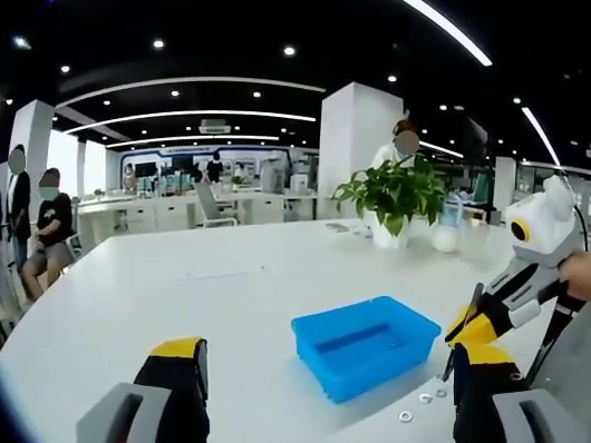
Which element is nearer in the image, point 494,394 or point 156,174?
point 494,394

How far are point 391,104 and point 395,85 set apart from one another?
33.5cm

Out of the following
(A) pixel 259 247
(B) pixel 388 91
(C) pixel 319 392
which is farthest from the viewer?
(B) pixel 388 91

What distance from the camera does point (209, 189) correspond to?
2.275 meters

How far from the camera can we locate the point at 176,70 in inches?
106.26

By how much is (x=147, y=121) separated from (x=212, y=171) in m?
2.201

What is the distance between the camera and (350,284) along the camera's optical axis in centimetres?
51.3

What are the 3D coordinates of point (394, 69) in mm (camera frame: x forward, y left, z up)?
(2573, -1277, 2167)

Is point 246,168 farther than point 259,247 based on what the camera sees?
Yes

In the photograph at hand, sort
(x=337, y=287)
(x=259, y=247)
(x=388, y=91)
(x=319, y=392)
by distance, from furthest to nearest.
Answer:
(x=388, y=91) → (x=259, y=247) → (x=337, y=287) → (x=319, y=392)

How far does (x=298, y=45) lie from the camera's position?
93.40 inches

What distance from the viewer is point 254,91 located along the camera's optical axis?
3.949m

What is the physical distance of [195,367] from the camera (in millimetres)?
75

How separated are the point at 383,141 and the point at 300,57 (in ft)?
5.749

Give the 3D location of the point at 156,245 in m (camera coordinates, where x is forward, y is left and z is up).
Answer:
(0.811, 0.554, -0.087)

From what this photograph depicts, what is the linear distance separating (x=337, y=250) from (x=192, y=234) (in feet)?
2.116

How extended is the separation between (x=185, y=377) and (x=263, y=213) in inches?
113.42

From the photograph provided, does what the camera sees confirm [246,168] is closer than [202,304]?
No

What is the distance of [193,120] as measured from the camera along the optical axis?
5.015 meters

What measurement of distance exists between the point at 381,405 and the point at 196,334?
0.291 m

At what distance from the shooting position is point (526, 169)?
3.214 m

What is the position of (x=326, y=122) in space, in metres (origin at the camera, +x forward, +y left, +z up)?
(3.718, -0.475, 1.678)

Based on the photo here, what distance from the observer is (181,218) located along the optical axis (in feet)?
8.170
